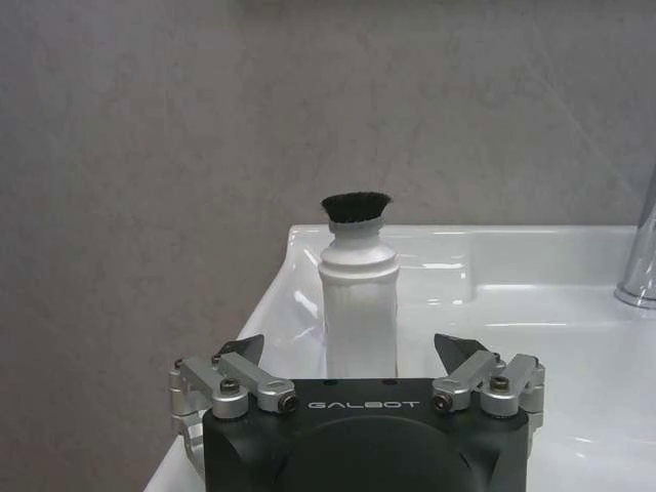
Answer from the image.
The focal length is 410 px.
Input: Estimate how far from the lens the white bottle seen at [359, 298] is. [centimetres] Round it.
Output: About 19 cm.
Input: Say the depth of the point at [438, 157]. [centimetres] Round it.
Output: About 47 cm.
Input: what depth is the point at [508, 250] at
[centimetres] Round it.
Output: About 47 cm.
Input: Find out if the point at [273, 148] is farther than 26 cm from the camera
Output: Yes.
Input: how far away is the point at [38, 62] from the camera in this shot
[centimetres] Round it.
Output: About 47 cm.
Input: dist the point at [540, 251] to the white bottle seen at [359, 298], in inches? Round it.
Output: About 14 in.
